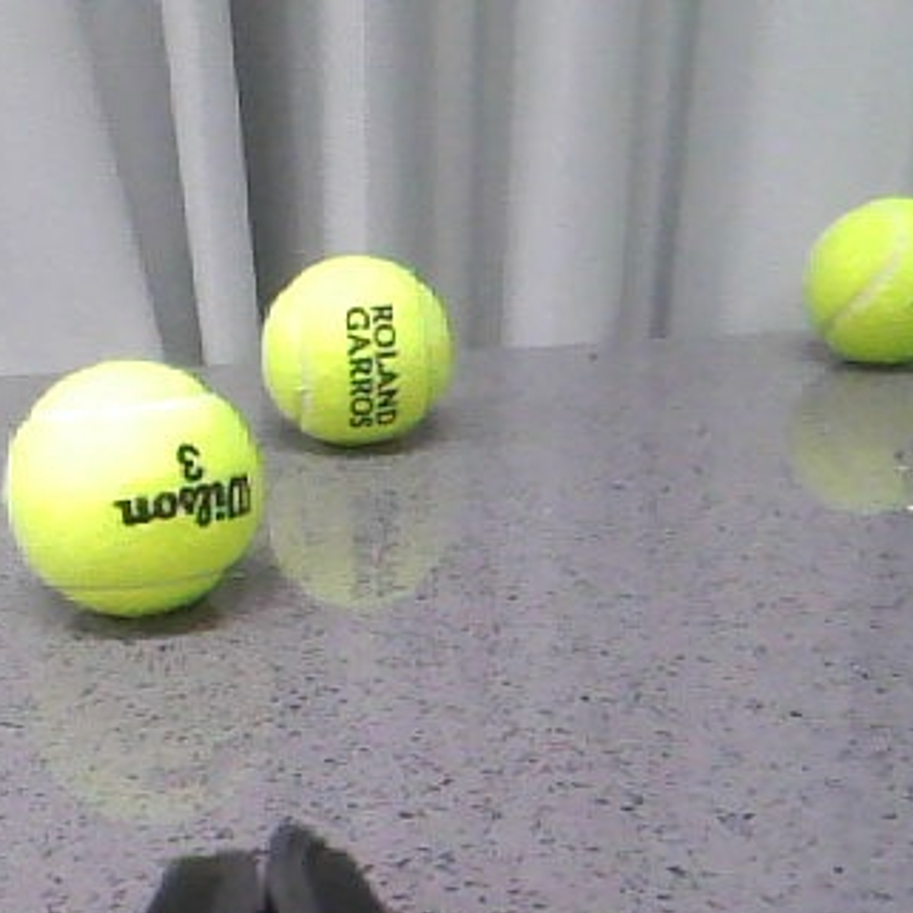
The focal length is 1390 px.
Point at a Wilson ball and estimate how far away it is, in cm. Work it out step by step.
Pixel: (132, 476)
Opposite edges: (28, 412), (231, 564)
Span in the image = sqrt((231 - 28)**2 + (564 - 412)**2) = 254 px
Physical span ~ 6.6 cm
Depth = focal length * physical span / span in the image = 1390 * 6.6 / 254 = 36.1 cm
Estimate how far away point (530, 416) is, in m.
0.54
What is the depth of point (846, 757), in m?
0.30
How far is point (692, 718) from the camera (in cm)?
31.7
